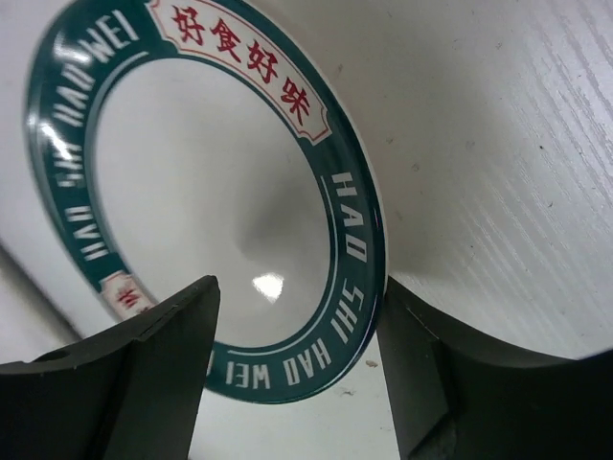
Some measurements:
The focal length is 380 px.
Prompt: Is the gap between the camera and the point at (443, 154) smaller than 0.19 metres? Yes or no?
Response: Yes

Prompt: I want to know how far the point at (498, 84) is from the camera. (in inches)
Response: 4.4 inches

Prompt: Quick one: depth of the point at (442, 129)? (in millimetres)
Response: 124 millimetres

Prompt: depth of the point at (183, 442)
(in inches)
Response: 4.2 inches

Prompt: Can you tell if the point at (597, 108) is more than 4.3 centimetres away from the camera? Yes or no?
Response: Yes

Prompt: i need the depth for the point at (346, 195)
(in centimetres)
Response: 13.4 centimetres

